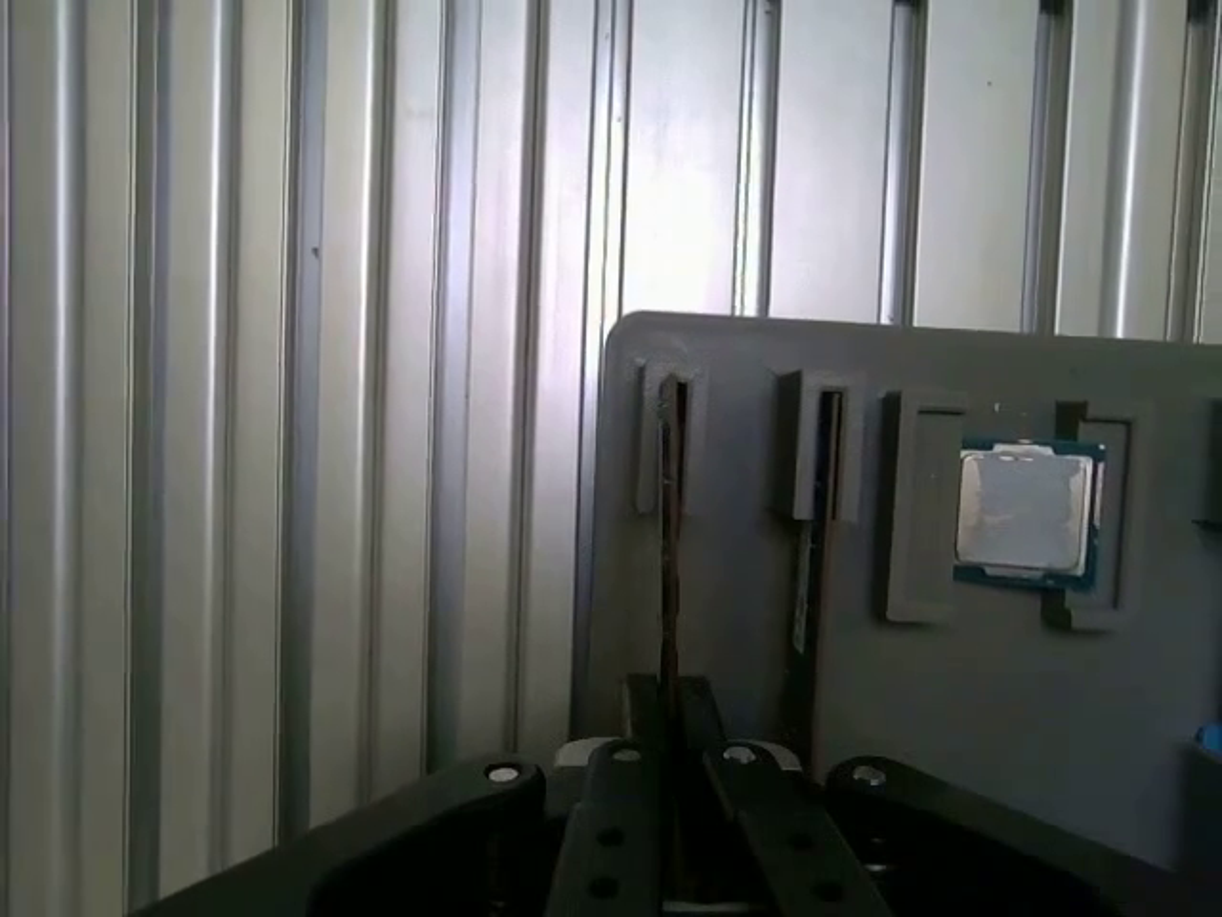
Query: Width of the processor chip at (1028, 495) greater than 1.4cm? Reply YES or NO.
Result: YES
